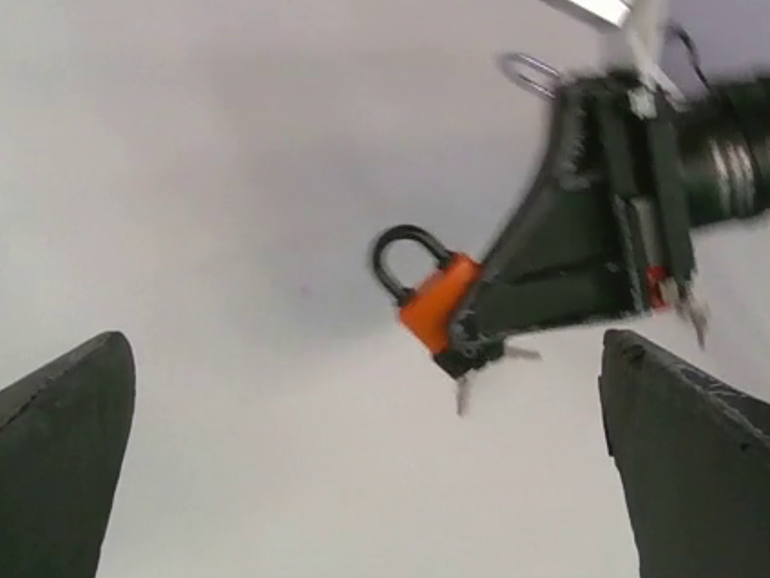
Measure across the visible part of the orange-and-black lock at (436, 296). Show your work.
Actual size ≈ 4.1 cm
Opposite edges: (399, 318), (479, 272)
Size in pixels = √((479 - 399)² + (318 - 272)²) = 92 px
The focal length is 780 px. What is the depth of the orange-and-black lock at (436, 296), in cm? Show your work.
Depth = focal length × actual size / size in pixels = 780 × 4.1 / 92 = 34.8 cm
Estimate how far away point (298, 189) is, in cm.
51.7
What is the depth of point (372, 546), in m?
0.39
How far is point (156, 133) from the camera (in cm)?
49.3
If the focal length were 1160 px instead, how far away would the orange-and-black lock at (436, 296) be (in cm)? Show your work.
Depth = focal length × actual size / size in pixels = 1160 × 4.1 / 92 = 51.7 cm
